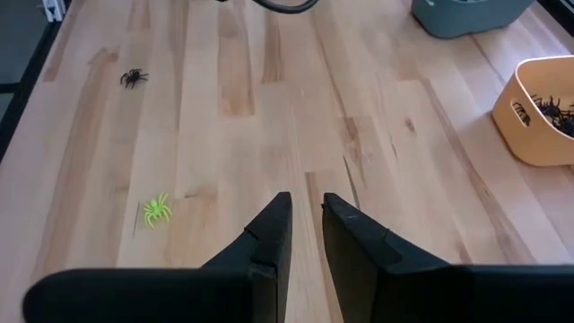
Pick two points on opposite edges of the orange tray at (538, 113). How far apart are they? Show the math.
Real span ≈ 10.8 cm
Edges: (532, 58), (532, 164)
Span in pixels = 164 − 58 = 106 px
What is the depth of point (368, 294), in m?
0.067
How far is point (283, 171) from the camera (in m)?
0.299
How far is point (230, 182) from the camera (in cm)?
29.3
